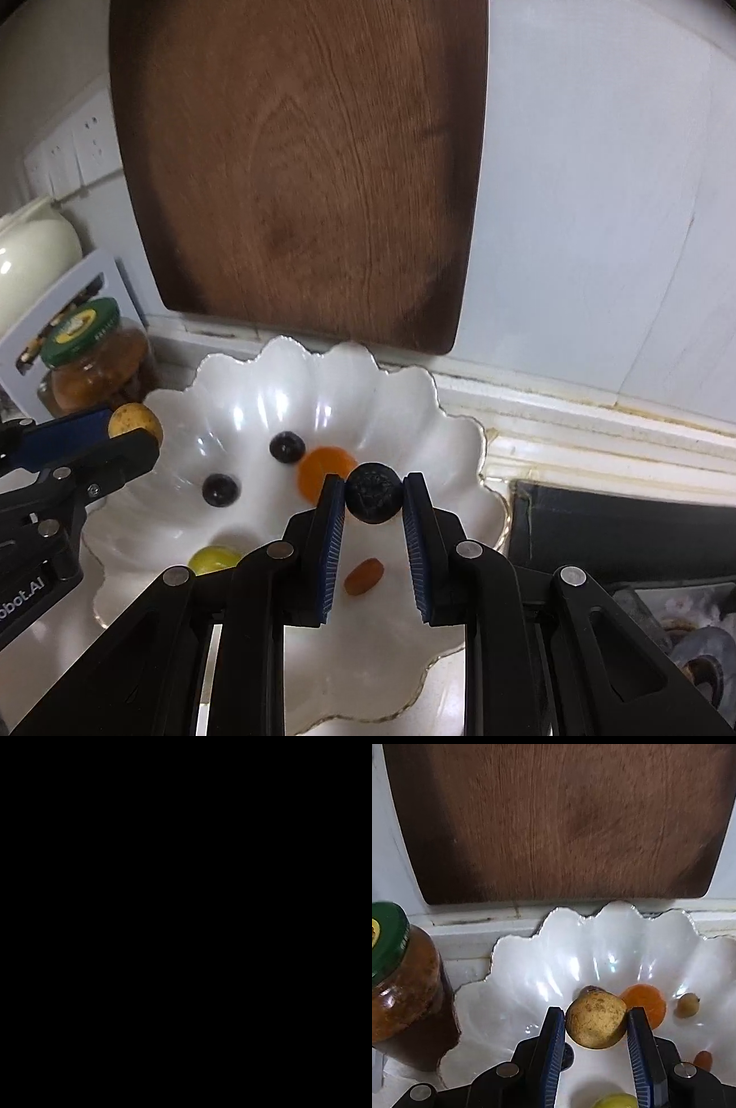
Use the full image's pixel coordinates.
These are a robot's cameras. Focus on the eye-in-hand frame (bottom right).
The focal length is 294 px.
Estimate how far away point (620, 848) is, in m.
0.22
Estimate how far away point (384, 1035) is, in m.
0.15
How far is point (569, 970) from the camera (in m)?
0.28
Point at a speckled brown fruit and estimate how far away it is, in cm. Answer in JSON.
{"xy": [595, 1019], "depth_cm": 11.5}
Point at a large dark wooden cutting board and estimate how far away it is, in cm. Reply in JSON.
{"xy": [571, 760], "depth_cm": 16.7}
